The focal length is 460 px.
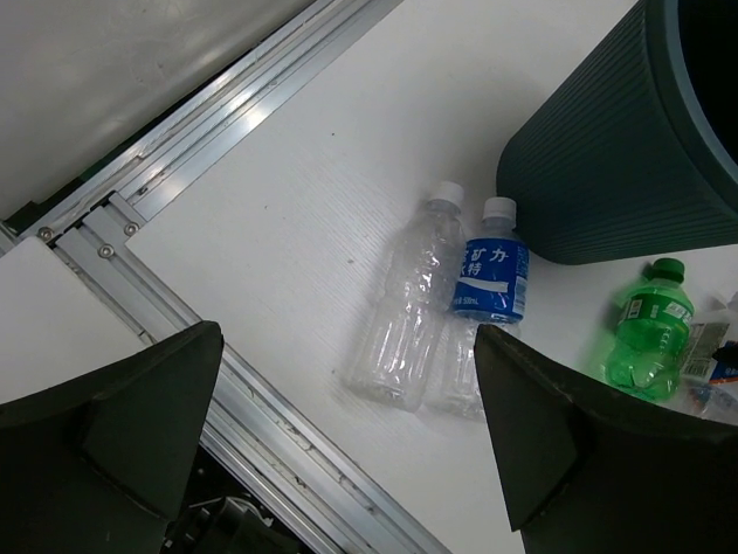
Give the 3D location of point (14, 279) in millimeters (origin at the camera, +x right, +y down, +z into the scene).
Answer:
(-294, 2, 372)

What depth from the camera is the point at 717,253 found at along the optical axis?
0.529m

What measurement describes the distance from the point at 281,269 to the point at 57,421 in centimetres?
35.5

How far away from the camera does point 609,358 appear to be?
18.09 inches

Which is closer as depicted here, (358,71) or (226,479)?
(226,479)

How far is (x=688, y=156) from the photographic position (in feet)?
0.808

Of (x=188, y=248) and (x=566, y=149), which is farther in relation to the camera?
(x=188, y=248)

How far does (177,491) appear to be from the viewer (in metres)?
0.117

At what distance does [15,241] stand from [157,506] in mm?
386

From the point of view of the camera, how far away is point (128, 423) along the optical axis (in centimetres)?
9.3

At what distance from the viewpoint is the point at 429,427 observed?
0.433 metres

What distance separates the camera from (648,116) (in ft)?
0.871

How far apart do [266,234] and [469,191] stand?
0.693 feet

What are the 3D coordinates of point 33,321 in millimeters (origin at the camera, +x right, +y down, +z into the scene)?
(-277, 37, 370)

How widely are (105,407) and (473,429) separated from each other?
406mm

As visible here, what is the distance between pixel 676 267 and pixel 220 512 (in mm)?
491

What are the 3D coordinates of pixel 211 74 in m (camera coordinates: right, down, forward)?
(-0.163, -0.209, 0.470)

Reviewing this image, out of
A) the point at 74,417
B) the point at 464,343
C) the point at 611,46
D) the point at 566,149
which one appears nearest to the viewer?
the point at 74,417

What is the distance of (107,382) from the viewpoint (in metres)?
0.092

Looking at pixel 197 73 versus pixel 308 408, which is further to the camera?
pixel 197 73

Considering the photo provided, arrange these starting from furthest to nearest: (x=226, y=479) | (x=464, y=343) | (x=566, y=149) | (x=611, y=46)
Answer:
(x=464, y=343), (x=226, y=479), (x=566, y=149), (x=611, y=46)

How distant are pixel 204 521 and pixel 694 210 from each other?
1.160 feet

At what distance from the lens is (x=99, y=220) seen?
405 millimetres
